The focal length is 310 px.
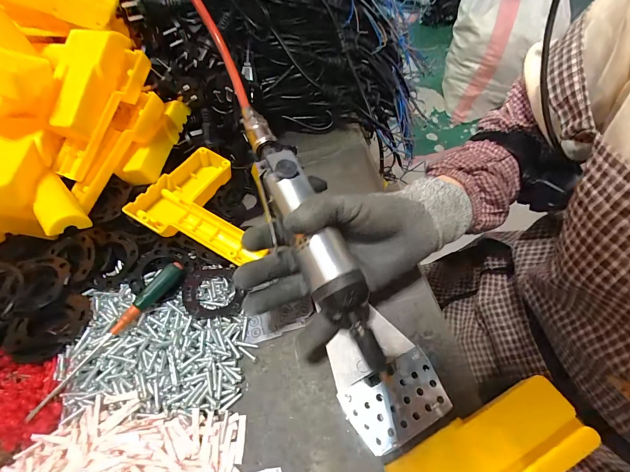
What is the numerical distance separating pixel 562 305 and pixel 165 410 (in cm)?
33.7

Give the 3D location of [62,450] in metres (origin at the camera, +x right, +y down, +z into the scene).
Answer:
(-0.181, 0.154, 0.225)

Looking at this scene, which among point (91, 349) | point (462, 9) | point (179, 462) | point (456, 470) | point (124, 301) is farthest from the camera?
point (462, 9)

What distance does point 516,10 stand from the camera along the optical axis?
118.8 centimetres

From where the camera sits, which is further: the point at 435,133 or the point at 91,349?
the point at 435,133

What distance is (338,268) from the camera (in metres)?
0.23

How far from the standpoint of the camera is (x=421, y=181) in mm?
284

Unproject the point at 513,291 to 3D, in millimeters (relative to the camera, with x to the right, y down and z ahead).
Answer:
(241, 67, 380)

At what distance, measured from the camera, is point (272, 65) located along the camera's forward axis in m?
0.39

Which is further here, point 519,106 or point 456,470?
point 519,106

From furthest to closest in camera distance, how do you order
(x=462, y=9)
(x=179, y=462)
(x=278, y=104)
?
(x=462, y=9)
(x=278, y=104)
(x=179, y=462)

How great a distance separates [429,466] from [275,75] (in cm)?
41.7

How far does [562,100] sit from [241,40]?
32.7 cm

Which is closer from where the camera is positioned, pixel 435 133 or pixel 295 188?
pixel 295 188

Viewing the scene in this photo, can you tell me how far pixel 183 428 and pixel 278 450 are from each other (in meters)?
0.07

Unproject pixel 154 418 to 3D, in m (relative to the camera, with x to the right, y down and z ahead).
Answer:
(-0.124, 0.140, 0.241)

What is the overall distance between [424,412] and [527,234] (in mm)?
264

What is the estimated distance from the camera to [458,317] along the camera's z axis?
447mm

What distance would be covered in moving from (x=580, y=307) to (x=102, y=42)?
0.49m

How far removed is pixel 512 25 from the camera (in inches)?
47.96

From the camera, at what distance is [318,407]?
0.25 meters

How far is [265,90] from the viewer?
1.293 feet

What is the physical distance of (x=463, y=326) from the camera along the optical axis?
0.43 m
